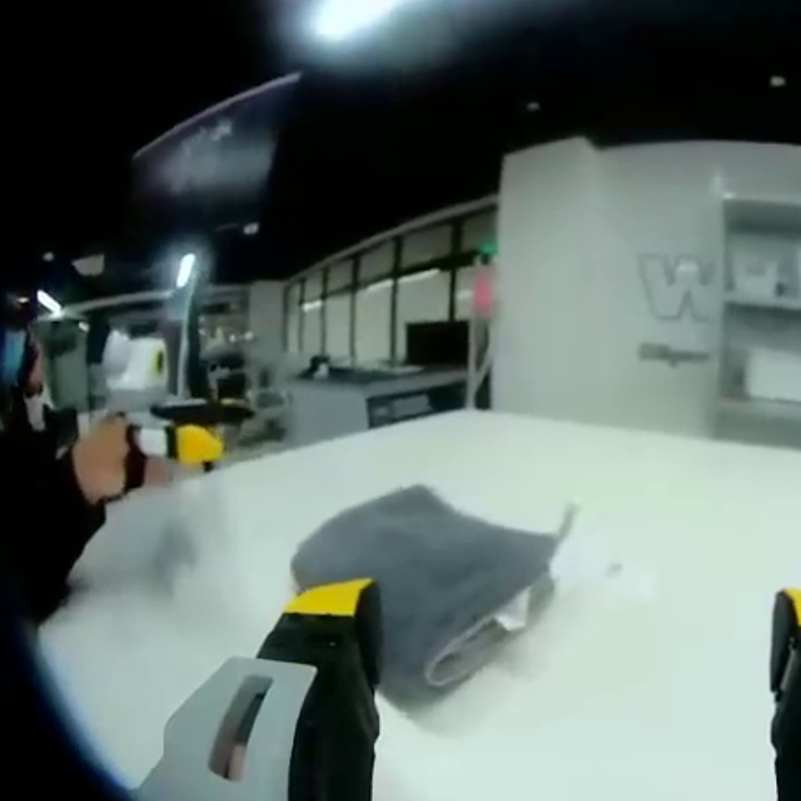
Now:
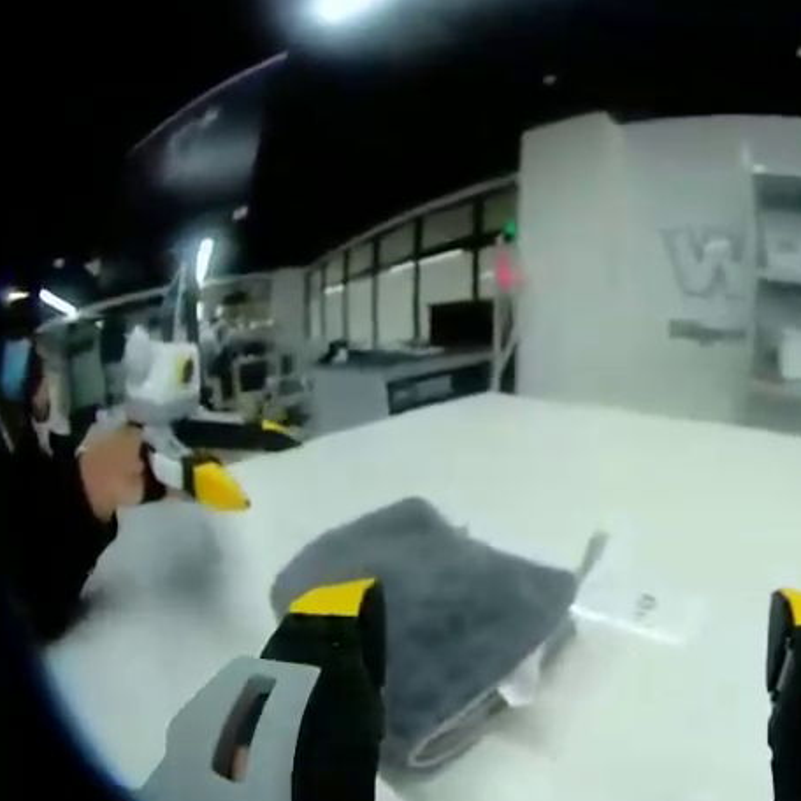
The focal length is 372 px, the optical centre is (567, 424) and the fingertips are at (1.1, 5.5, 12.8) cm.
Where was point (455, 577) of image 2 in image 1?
[453, 539]
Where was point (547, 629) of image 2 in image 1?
[530, 577]
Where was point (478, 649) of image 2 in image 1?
[470, 592]
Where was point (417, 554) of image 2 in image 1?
[415, 526]
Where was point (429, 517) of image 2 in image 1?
[427, 498]
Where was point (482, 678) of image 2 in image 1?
[476, 612]
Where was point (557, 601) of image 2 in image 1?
[539, 557]
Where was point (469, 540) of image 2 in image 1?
[460, 514]
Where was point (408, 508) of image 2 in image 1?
[408, 493]
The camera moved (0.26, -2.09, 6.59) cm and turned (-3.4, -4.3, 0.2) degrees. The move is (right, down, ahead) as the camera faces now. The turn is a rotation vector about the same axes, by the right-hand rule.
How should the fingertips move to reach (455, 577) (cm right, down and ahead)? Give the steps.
In image 1: (453, 539)
Lens distortion: noticeable, but triangulation still works here
Corrected for the turn = (453, 539) rotated by (3.4, 4.3, -0.2) degrees = (485, 514)
Disparity in y = 514 - 577 = -63 px
Pixels from centre = 514 - 424 = 90 px
Depth = (focal length * move down - pixels from centre * move ahead) / disparity = (372 * (-2.09) - 90 * 6.59) / (-63) = (-777.48 - 593.1) / (-63) = -1370.58 / (-63) = 21.8 cm
Right of the camera: about -7.2 cm
Down from the camera: about 9.8 cm
From the fingertips = (right, down, depth) - fingertips = (-7.2, 9.8, 21.8) - (1.1, 5.5, 12.8) = (-8.3, 4.3, 9.0) cm
Between the fingers? no
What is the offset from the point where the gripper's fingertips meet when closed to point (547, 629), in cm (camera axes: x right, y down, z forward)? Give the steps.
In image 1: (530, 577)
Lens distortion: too large to triangulate
Depth: about 17.9 cm
Right of the camera: about -1.1 cm
Down from the camera: about 11.1 cm
From the fingertips = (right, down, depth) - fingertips = (-1.1, 11.1, 17.9) - (1.1, 5.5, 12.8) = (-2.2, 5.6, 5.1) cm
Between the fingers? no
